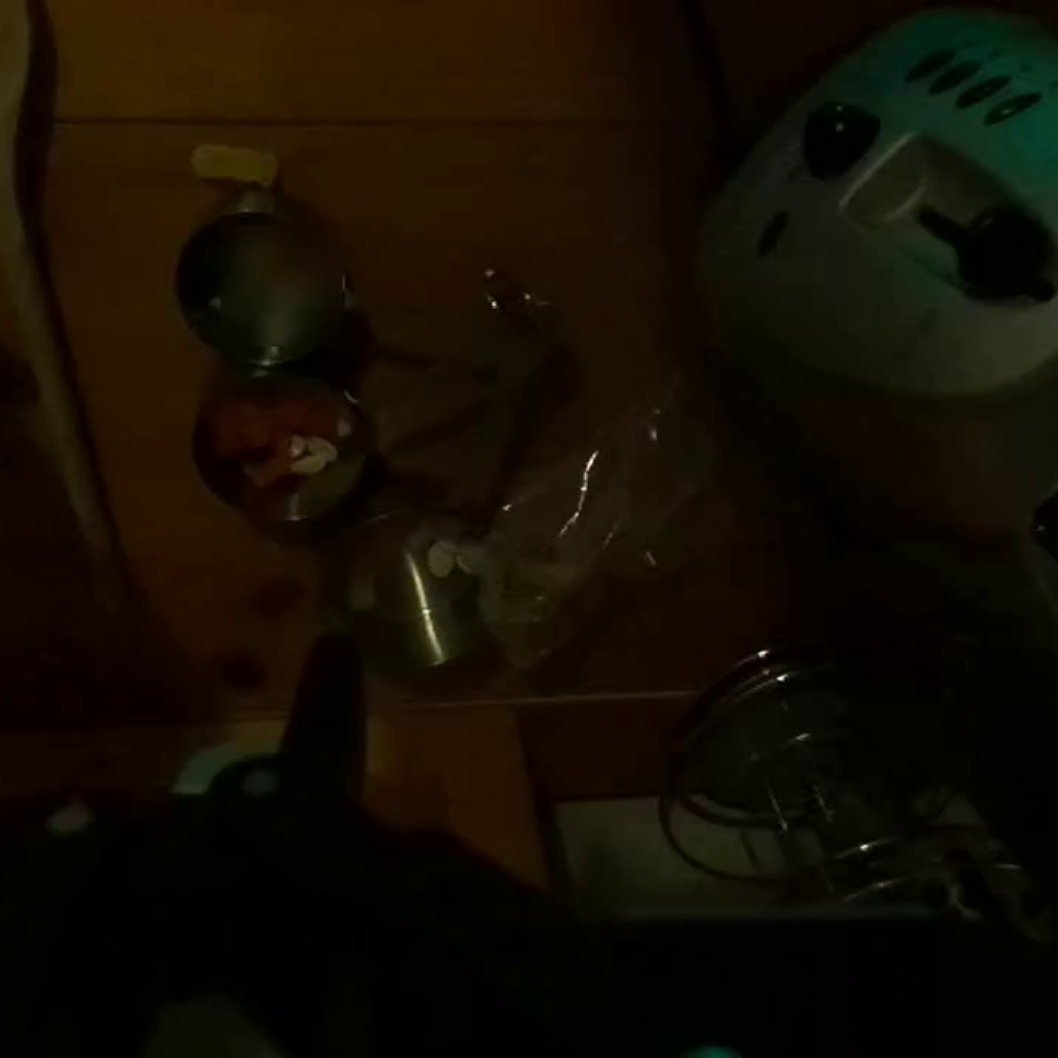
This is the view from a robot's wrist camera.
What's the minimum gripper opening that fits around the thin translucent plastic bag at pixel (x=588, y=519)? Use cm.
I'd put it at 6.5 cm.
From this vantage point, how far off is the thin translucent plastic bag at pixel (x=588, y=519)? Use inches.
It's about 19.3 in away.
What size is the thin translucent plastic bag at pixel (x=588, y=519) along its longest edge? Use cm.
I'd guess 12.9 cm.
